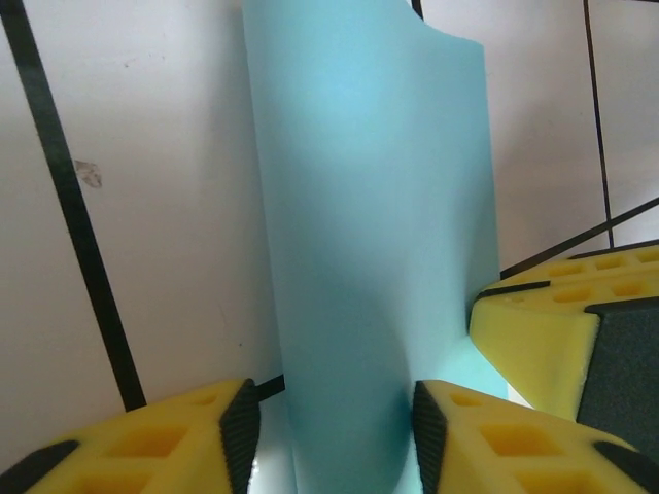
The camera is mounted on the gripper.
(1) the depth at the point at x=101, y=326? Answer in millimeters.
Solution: about 79 mm
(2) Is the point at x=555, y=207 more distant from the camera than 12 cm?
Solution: yes
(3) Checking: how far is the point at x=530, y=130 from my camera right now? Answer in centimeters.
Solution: about 15.1 cm
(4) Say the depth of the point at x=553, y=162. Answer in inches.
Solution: about 6.2 in
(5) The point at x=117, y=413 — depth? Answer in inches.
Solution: about 3.2 in
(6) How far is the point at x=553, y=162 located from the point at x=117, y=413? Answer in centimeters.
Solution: about 16.6 cm
